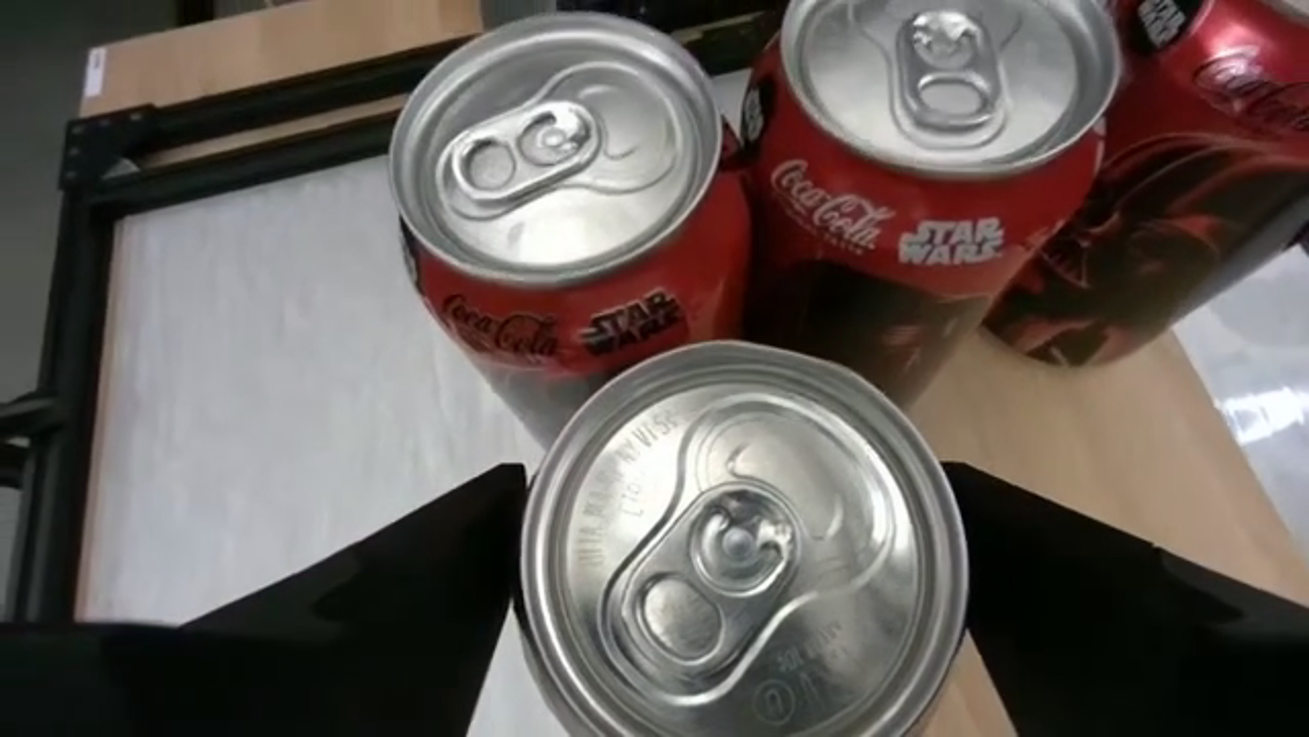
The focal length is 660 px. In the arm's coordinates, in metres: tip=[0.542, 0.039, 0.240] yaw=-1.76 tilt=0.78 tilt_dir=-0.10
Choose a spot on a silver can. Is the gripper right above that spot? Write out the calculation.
Silver can: pixel (747, 564)
Spot straight below the gripper: (721, 491)
Offset right in the picture: about 0.002 m
Offset up in the picture: about -0.016 m
Picture right, in the arm's axes = (cos(yaw), sin(yaw)) = (cos(-1.76), sin(-1.76)) = (-0.188, -0.982)
Picture up, in the arm's axes = (-sin(yaw), cos(yaw)) = (0.982, -0.188)
Move = offset right * picture right + offset up * picture up = 0.002 * (-0.188, -0.982) + (-0.016) * (0.982, -0.188) = (-0.016, 0.001) m
Target = tip + move = (0.542, 0.039) + (-0.016, 0.001) = (0.526, 0.040) m
Length of the move = sqrt((-0.016)^2 + 0.001^2) = 0.016 m
Lined up (within 0.02 m)? 0.016 < 0.02, so yes
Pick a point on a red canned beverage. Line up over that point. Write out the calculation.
Red canned beverage: pixel (575, 215)
Spot straight below the gripper: (721, 491)
Offset right in the picture: about -0.020 m
Offset up in the picture: about 0.036 m
Picture right, in the arm's axes = (cos(yaw), sin(yaw)) = (cos(-1.76), sin(-1.76)) = (-0.188, -0.982)
Picture up, in the arm's axes = (-sin(yaw), cos(yaw)) = (0.982, -0.188)
Move = offset right * picture right + offset up * picture up = -0.020 * (-0.188, -0.982) + 0.036 * (0.982, -0.188) = (0.039, 0.013) m
Target = tip + move = (0.542, 0.039) + (0.039, 0.013) = (0.581, 0.052) m
Length of the move = sqrt(0.039^2 + 0.013^2) = 0.041 m
Lined up already (within 0.02 m)? 0.041 >= 0.02, so no
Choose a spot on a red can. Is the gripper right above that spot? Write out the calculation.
Red can: pixel (1193, 213)
Spot straight below the gripper: (721, 491)
Offset right in the picture: about 0.102 m
Offset up in the picture: about 0.061 m
Picture right, in the arm's axes = (cos(yaw), sin(yaw)) = (cos(-1.76), sin(-1.76)) = (-0.188, -0.982)
Picture up, in the arm's axes = (-sin(yaw), cos(yaw)) = (0.982, -0.188)
Move = offset right * picture right + offset up * picture up = 0.102 * (-0.188, -0.982) + 0.061 * (0.982, -0.188) = (0.041, -0.112) m
Target = tip + move = (0.542, 0.039) + (0.041, -0.112) = (0.583, -0.073) m
Length of the move = sqrt(0.041^2 + (-0.112)^2) = 0.119 m
Lined up (within 0.02 m)? 0.119 >= 0.02, so no
